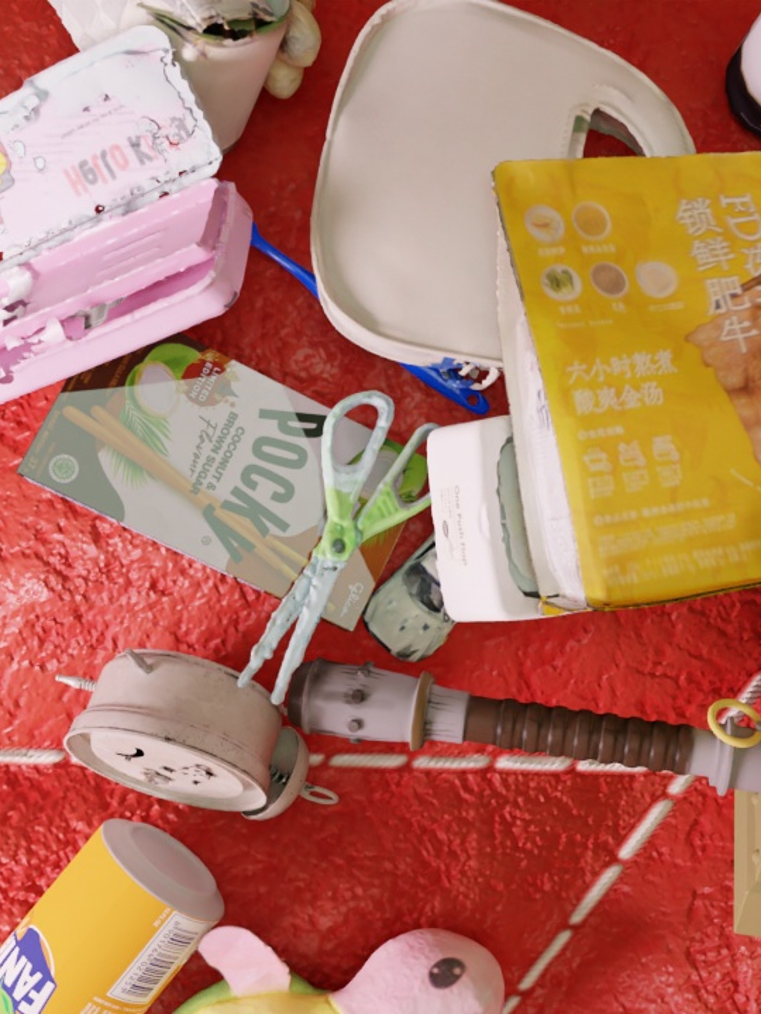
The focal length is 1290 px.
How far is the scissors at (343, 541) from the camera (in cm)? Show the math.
Edge pixels: (385, 393), (282, 703)
Actual size across the line of sight ~ 16.8 cm
Size in the image = sqrt((385 - 282)**2 + (703 - 393)**2) = 327 px
Depth = focal length * actual size / size in the image = 1290 * 16.8 / 327 = 66.3 cm
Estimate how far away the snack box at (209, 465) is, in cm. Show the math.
Edge pixels: (64, 387), (391, 546)
Actual size across the line of sight ~ 19.2 cm
Size in the image = sqrt((391 - 64)**2 + (546 - 387)**2) = 364 px
Depth = focal length * actual size / size in the image = 1290 * 19.2 / 364 = 68.0 cm
